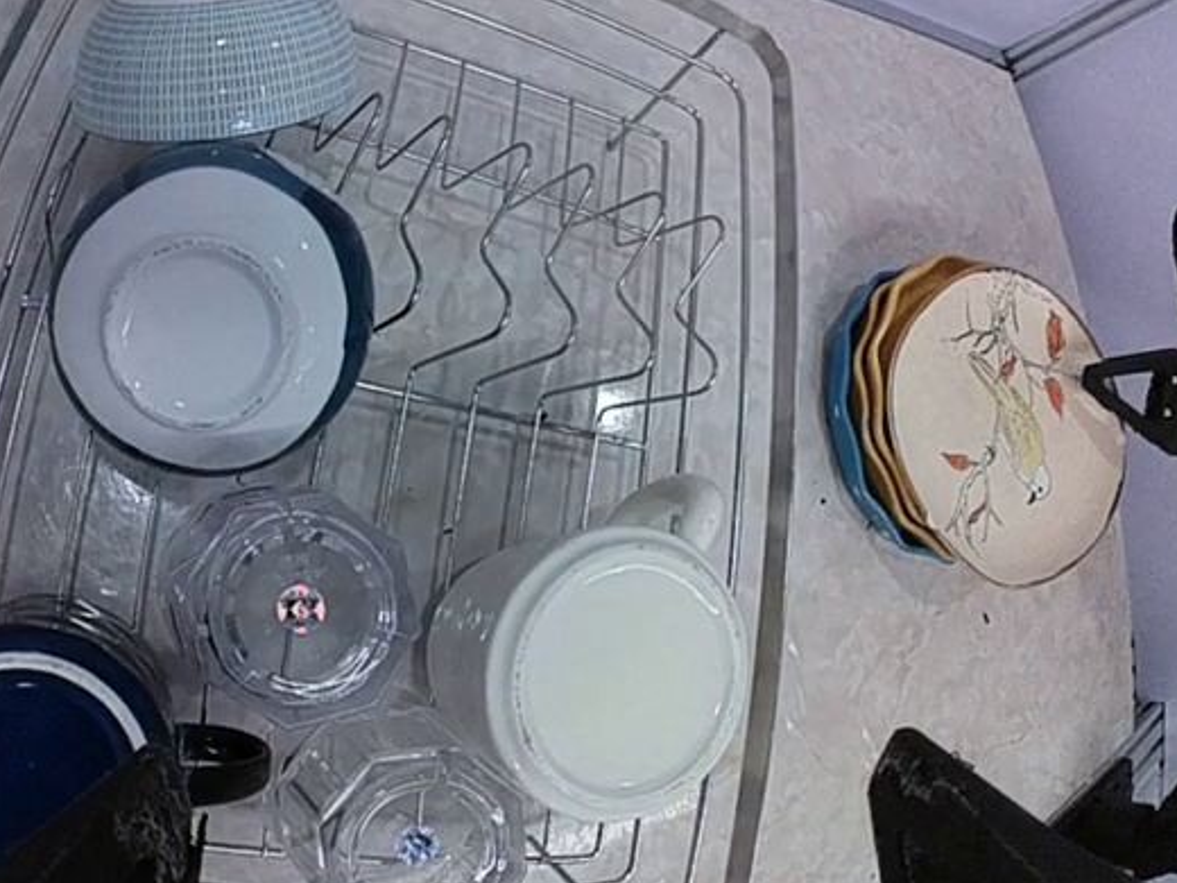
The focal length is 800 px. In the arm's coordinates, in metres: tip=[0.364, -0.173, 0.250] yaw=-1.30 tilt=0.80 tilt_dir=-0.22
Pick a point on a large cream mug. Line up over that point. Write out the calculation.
Large cream mug: pixel (589, 659)
Going straight down, the gripper lands at: (323, 678)
Offset right in the image: about 0.082 m
Offset up in the image: about 0.001 m
Image right, in the arm's axes = (cos(yaw), sin(yaw)) = (cos(-1.30), sin(-1.30)) = (0.267, -0.964)
Image up, in the arm's axes = (-sin(yaw), cos(yaw)) = (0.964, 0.267)
Move = offset right * image right + offset up * image up = 0.082 * (0.267, -0.964) + 0.001 * (0.964, 0.267) = (0.023, -0.079) m
New position = tip + move = (0.364, -0.173) + (0.023, -0.079) = (0.387, -0.252) m
Length of the move = sqrt(0.023^2 + (-0.079)^2) = 0.082 m
Lined up already (within 0.02 m)? 0.082 >= 0.02, so no
